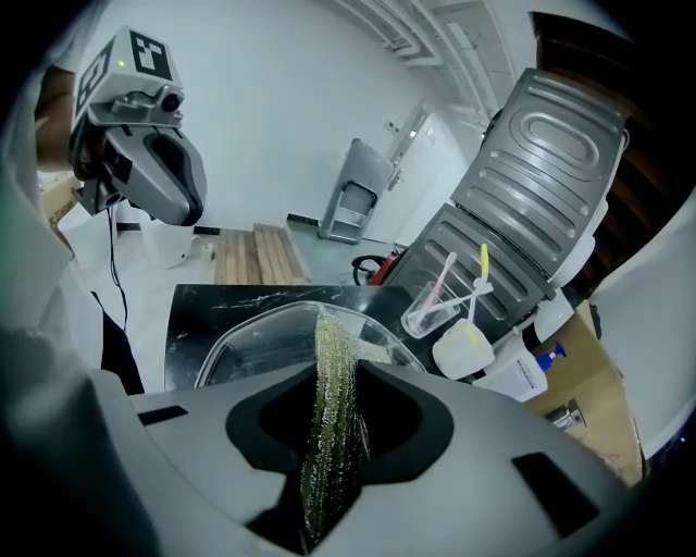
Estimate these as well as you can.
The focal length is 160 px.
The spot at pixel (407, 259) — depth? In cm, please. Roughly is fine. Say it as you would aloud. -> Seventy-three centimetres.
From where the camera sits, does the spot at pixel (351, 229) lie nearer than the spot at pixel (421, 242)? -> No.
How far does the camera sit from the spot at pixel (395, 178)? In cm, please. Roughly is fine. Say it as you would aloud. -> One hundred ninety-nine centimetres.
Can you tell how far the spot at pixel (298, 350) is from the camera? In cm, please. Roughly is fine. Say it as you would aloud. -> Eighteen centimetres.
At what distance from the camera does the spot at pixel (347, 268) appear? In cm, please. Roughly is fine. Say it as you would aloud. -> One hundred seventy centimetres.
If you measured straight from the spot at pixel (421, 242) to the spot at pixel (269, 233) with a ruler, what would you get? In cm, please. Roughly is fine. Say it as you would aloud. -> One hundred fifty-four centimetres.
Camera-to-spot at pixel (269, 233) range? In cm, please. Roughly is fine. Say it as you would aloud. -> One hundred sixty-four centimetres.
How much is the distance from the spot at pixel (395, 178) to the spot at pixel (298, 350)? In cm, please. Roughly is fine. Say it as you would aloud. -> Two hundred forty-three centimetres.
